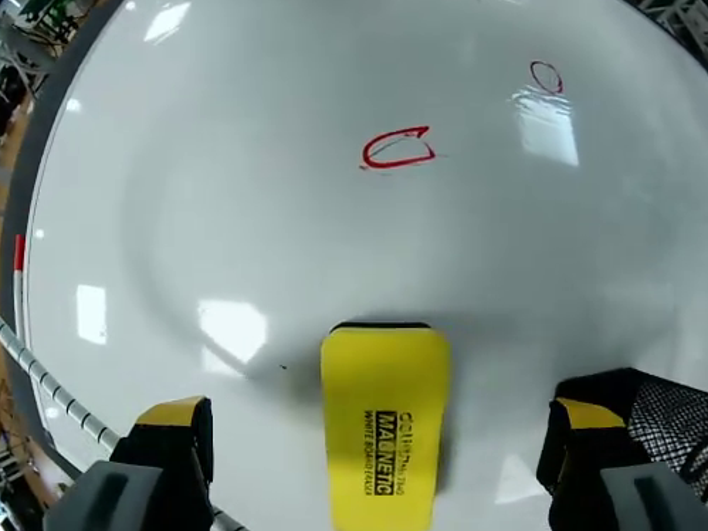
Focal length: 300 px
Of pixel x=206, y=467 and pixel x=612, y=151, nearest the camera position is pixel x=206, y=467.
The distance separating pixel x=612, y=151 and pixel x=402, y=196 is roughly 15.1 cm.
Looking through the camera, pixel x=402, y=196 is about 13.8 cm away.
